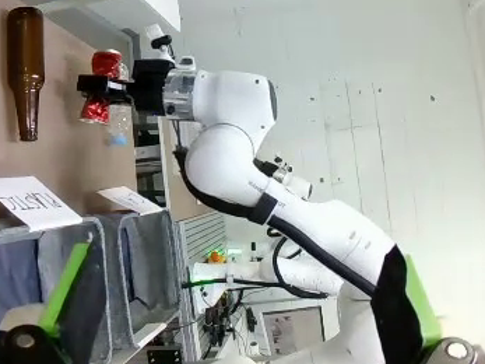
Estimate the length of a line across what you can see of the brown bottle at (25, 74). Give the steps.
True size ≈ 5.3 cm
Endpoints: (7, 74), (44, 74)
Size in pixels = 44 - 7 = 37 px
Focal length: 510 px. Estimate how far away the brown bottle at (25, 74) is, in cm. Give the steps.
Distance = focal length · true size / size in pixels = 510 · 5.3 / 37 = 73.1 cm
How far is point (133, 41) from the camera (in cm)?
382.1
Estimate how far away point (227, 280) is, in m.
2.064
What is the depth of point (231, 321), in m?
2.545
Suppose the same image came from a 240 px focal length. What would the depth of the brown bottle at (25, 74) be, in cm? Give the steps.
Distance = focal length · true size / size in pixels = 240 · 5.3 / 37 = 34.4 cm
